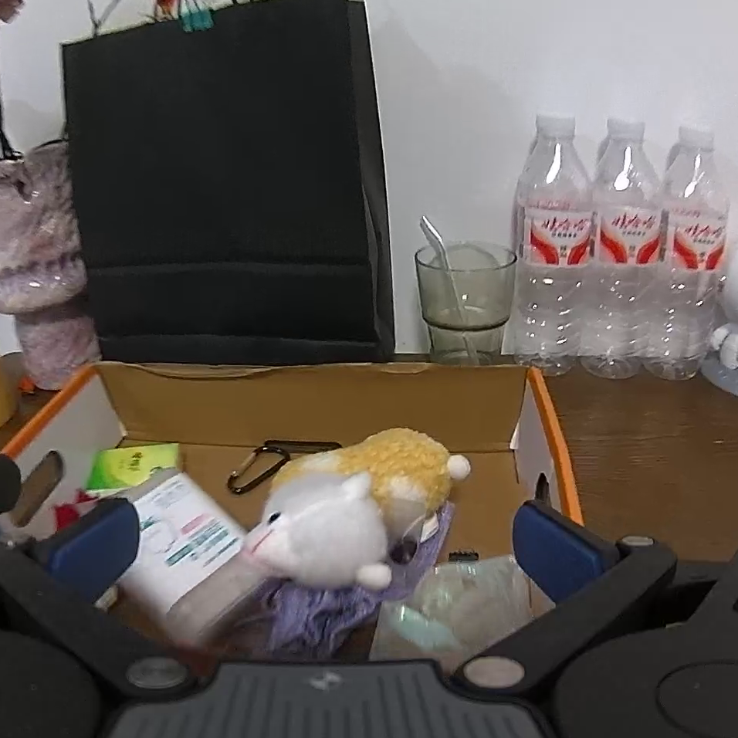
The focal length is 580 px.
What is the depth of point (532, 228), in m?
0.435
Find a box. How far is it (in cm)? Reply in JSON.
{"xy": [491, 416], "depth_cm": 38.9}
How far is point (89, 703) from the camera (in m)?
0.048
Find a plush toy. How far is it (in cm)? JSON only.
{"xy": [319, 534], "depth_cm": 23.5}
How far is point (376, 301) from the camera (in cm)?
42.4
